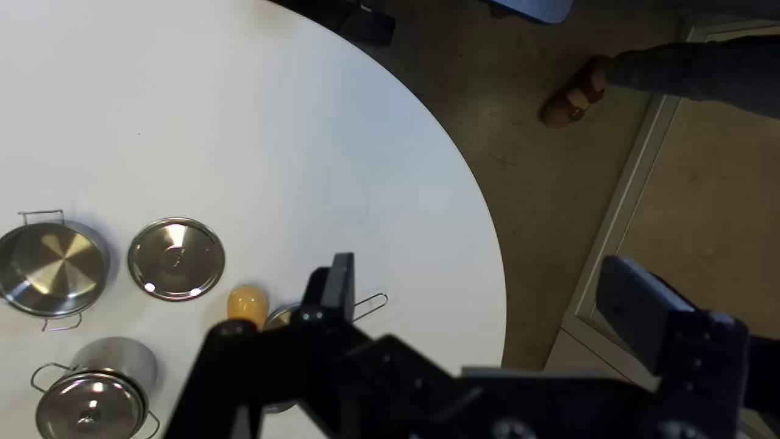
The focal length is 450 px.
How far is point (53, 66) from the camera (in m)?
0.430
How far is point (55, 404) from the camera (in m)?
0.435
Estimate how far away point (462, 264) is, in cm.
59.4
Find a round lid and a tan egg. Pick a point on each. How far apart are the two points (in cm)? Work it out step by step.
Round lid: at (177, 252), depth ≈ 49.6 cm
Tan egg: at (247, 300), depth ≈ 50.5 cm
Offset across the image ≈ 9.3 cm
Depth offset = 50.5 − 49.6 = 0.9 cm
Distance = √(offset across the image² + depth offset²) = √(9.3² + 0.9²) = 9.3 cm
